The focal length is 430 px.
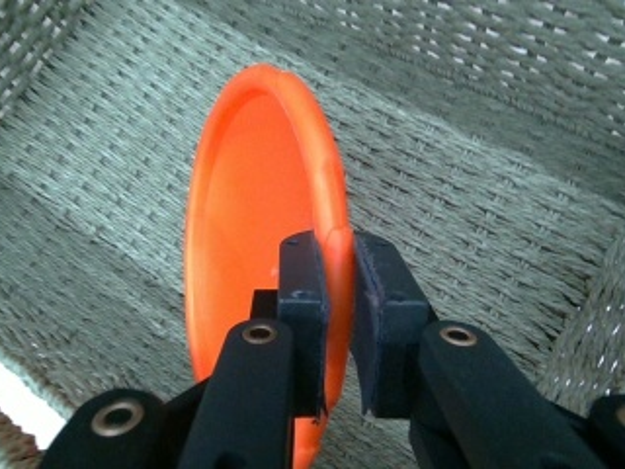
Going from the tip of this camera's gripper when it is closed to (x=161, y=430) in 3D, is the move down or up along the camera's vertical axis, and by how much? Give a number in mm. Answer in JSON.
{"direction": "down", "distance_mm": 19}

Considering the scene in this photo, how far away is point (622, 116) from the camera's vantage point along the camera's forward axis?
0.21 m

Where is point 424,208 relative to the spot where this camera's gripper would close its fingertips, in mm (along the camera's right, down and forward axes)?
(60, -21, 129)

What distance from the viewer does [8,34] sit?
0.860 feet

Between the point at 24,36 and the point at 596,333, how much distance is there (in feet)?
1.21

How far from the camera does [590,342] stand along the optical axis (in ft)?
0.62

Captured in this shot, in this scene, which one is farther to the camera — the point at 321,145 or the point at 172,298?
the point at 172,298

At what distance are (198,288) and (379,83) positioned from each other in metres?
0.16

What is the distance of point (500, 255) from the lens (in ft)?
0.76

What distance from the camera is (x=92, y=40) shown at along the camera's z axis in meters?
0.30

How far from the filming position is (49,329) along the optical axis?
0.24 metres

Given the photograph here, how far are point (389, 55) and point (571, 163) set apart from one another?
0.12 m

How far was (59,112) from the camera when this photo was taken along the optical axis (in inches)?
11.40

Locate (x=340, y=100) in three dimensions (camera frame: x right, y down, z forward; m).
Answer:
(0.017, -0.083, 0.263)

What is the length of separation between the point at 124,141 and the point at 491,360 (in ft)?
0.90

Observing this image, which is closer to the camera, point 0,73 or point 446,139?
point 446,139

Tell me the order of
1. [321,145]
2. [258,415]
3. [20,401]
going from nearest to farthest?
1. [258,415]
2. [321,145]
3. [20,401]

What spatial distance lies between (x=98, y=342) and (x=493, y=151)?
0.26 meters

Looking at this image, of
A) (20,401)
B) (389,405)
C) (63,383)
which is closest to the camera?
(389,405)

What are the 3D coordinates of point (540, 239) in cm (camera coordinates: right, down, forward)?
(12.0, 0.3, 23.0)

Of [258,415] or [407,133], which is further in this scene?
[407,133]

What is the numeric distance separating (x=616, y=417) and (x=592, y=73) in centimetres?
19.9

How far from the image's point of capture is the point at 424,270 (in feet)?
0.77

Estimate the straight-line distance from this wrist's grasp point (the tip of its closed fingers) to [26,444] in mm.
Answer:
118

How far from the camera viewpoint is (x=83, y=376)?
0.21 meters

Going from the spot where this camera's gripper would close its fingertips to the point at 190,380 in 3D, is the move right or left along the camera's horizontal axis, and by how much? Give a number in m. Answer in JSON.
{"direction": "left", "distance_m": 0.072}

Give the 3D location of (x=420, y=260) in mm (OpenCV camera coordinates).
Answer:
(59, 14, 236)
